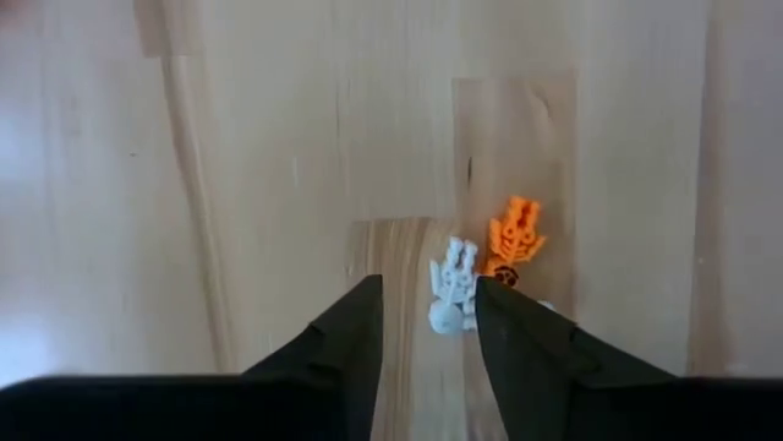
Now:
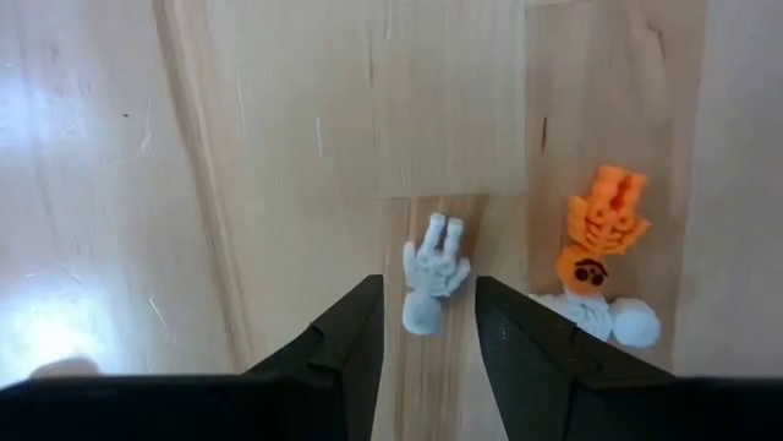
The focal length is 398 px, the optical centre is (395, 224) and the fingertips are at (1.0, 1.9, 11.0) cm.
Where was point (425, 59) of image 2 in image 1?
[379, 116]
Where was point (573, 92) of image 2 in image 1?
[489, 142]
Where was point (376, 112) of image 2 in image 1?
[341, 155]
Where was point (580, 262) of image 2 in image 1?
[498, 268]
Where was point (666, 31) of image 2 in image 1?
[550, 100]
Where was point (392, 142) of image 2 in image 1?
[354, 178]
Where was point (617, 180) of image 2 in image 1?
[521, 206]
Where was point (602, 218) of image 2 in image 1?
[512, 235]
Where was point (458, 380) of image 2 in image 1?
[410, 374]
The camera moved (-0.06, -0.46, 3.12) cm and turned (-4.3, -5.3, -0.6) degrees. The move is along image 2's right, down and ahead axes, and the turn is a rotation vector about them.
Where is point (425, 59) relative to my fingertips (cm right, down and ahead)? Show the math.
In image 1: (379, 116)
Lens distortion: small
With the camera's turn undone = (379, 116) rotated by (4.3, 5.3, 0.6) degrees = (417, 83)
Shift in y = 83 - 59 = 24 px
Pixels from centre = 83 - 224 = -141 px
Depth = (focal length * move down - pixels from centre * move ahead) / shift = (398 * (-0.46) - (-141) * 3.12) / 24 = (-183.08 - (-439.92)) / 24 = 256.84 / 24 = 10.7 cm
Right of the camera = (x - centre x) * depth / focal length = (425 - 395) * 10.7 / 398 = 0.8 cm
Down from the camera = (y - centre y) * depth / focal length = (59 - 224) * 10.7 / 398 = -4.4 cm
From the fingertips = (right, down, depth) - fingertips = (0.8, -4.4, 10.7) - (1.0, 1.9, 11.0) = (-0.2, -6.3, -0.3) cm
Between the fingers? no
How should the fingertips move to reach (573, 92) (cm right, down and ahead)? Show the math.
In image 1: (489, 142)
Lens distortion: small
With the camera's turn undone = (489, 142) rotated by (4.3, 5.3, 0.6) degrees = (532, 109)
Shift in x = 532 - 573 = -41 px
Pixels from centre = 532 - 395 = 137 px
Depth = (focal length * move right - pixels from centre * move ahead) / shift = (398 * (-0.06) - 137 * 3.12) / (-41) = (-23.88 - 427.44) / (-41) = -451.32 / (-41) = 11.0 cm
Right of the camera = (x - centre x) * depth / focal length = (573 - 395) * 11.0 / 398 = 4.9 cm
Down from the camera = (y - centre y) * depth / focal length = (92 - 224) * 11.0 / 398 = -3.6 cm
From the fingertips = (right, down, depth) - fingertips = (4.9, -3.6, 11.0) - (1.0, 1.9, 11.0) = (3.9, -5.5, 0.0) cm
Between the fingers? no
